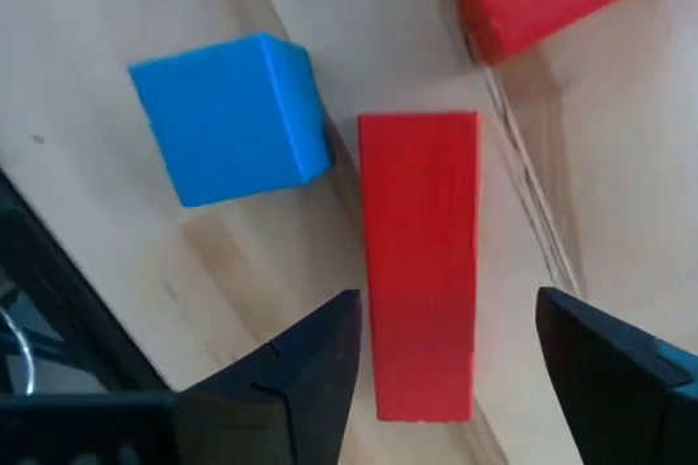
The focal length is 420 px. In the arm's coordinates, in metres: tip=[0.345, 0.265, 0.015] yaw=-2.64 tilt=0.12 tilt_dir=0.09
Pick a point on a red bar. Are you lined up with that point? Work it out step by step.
Red bar: at (419, 258)
Where the gripper would land: (454, 300)
Error right in the image ≈ -0.009 m
Error up in the image ≈ 0.012 m
Image right, in the arm's axes = (cos(yaw), sin(yaw)) = (cos(-2.64), sin(-2.64)) = (-0.877, -0.481)
Image up, in the arm's axes = (-sin(yaw), cos(yaw)) = (0.481, -0.877)
Move = error right × image right + error up × image up = -0.009 × (-0.877, -0.481) + 0.012 × (0.481, -0.877) = (0.014, -0.006) m
Target = tip + move = (0.345, 0.265) + (0.014, -0.006) = (0.359, 0.259) m
Distance to move = √(0.014² + (-0.006)²) = 0.015 m
Lined up (within 0.02 m)? 0.015 < 0.02, so yes
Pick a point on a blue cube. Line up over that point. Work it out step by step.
Blue cube: at (230, 116)
Where the gripper would land: (454, 300)
Error right in the image ≈ -0.046 m
Error up in the image ≈ 0.048 m
Image right, in the arm's axes = (cos(yaw), sin(yaw)) = (cos(-2.64), sin(-2.64)) = (-0.877, -0.481)
Image up, in the arm's axes = (-sin(yaw), cos(yaw)) = (0.481, -0.877)
Move = error right × image right + error up × image up = -0.046 × (-0.877, -0.481) + 0.048 × (0.481, -0.877) = (0.063, -0.020) m
Target = tip + move = (0.345, 0.265) + (0.063, -0.020) = (0.408, 0.245) m
Distance to move = √(0.063² + (-0.020)²) = 0.066 m
Lined up before moving (within 0.02 m)? 0.066 ≥ 0.02, so no
